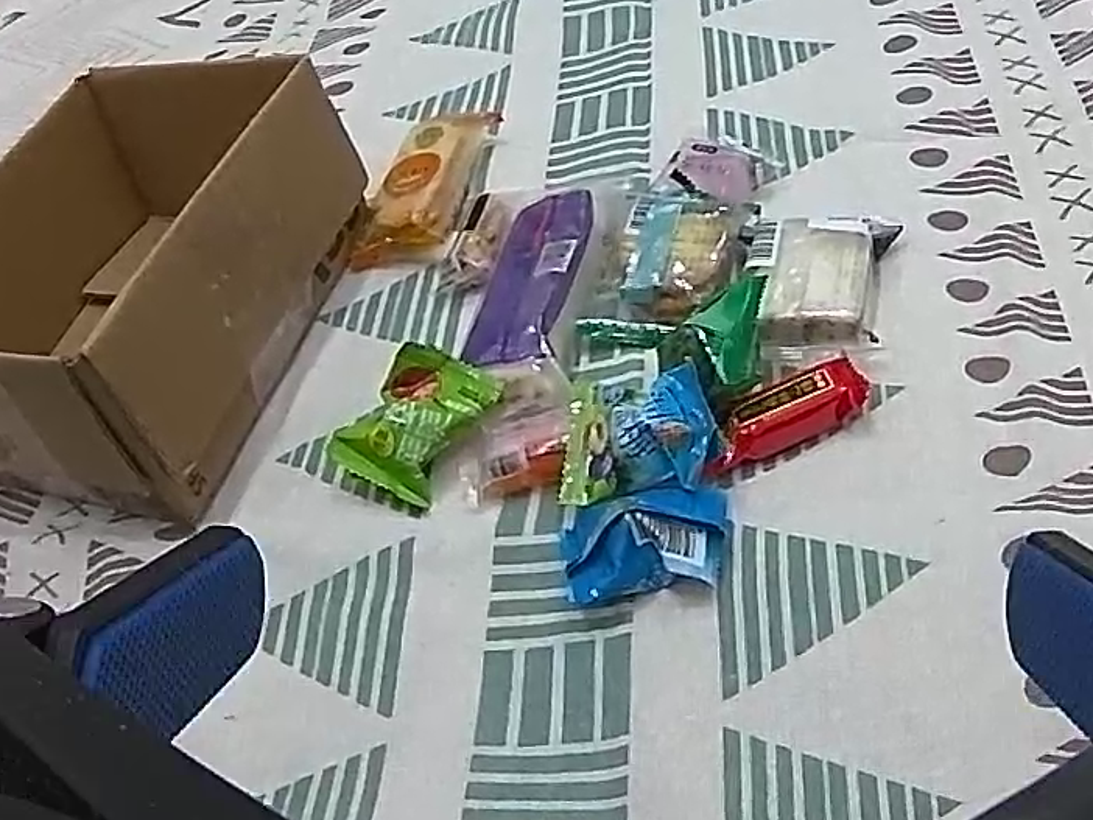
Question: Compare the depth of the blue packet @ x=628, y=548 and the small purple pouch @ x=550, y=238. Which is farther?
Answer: The small purple pouch

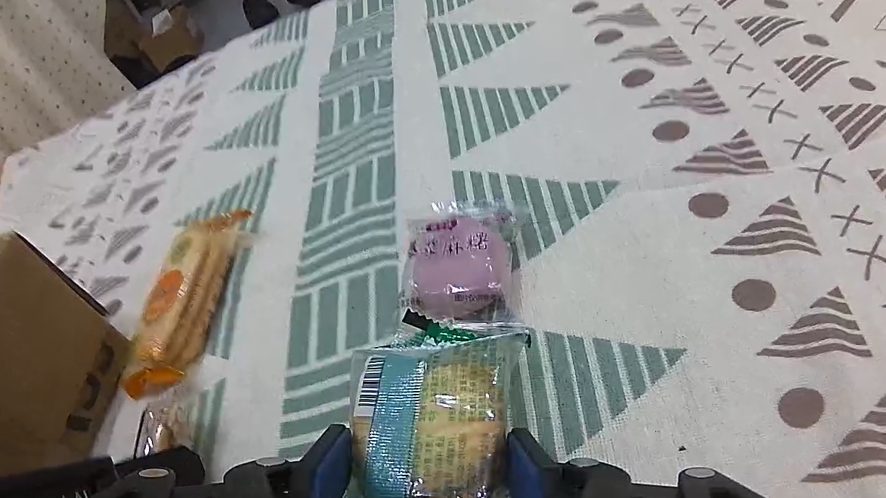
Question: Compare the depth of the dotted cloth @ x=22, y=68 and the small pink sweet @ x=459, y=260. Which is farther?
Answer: The dotted cloth

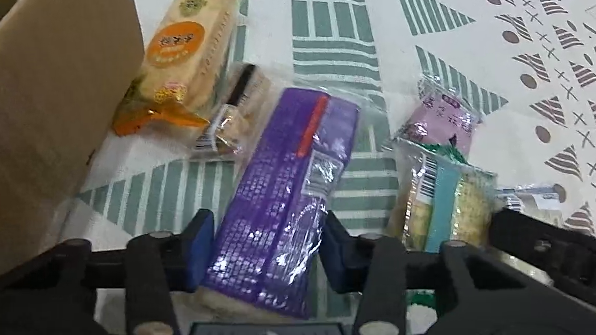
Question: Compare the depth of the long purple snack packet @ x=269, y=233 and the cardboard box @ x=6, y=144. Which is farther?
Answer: The long purple snack packet

